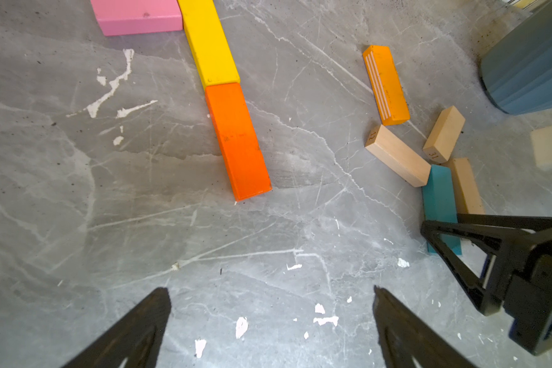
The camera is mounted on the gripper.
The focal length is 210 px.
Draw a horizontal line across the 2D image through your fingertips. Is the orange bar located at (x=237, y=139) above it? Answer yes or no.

Yes.

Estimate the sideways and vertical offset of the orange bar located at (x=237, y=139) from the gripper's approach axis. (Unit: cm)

2.3 cm to the left; 4.1 cm up.

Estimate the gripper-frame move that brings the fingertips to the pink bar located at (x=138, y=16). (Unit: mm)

99 mm to the left; 122 mm up; 134 mm forward.

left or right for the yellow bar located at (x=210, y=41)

Left.

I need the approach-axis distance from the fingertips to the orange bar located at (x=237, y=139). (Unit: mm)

100 mm.

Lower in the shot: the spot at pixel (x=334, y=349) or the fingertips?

The spot at pixel (x=334, y=349).

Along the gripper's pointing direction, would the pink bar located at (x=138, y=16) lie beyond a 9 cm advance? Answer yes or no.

Yes.

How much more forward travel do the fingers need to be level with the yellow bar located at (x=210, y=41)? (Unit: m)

0.143 m.

